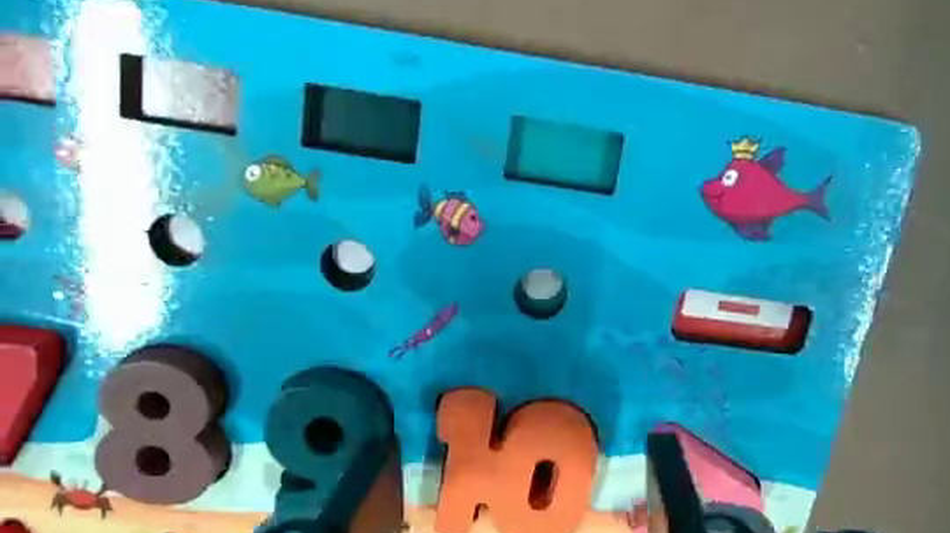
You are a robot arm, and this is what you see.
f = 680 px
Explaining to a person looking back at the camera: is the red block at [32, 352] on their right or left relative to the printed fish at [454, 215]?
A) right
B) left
A) right

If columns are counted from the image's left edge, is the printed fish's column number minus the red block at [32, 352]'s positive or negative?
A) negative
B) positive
B) positive

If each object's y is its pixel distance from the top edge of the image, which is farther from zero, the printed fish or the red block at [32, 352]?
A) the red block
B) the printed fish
A) the red block

